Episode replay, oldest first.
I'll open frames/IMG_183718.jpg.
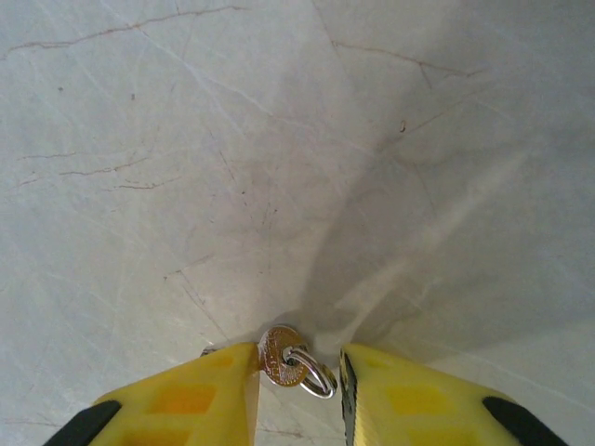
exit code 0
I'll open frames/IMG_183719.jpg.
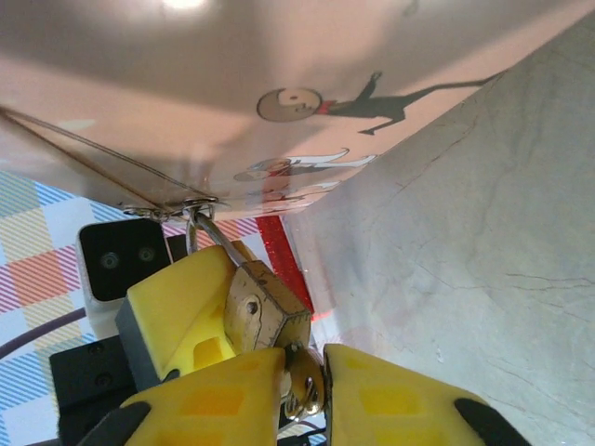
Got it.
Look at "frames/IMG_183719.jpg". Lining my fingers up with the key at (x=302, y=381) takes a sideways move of 0.1 centimeters right.
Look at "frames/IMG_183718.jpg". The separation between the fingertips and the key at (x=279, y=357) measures 0.5 centimeters.
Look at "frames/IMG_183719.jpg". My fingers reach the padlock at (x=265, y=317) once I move 0.9 centimeters left, 0.5 centimeters up and 1.1 centimeters forward.
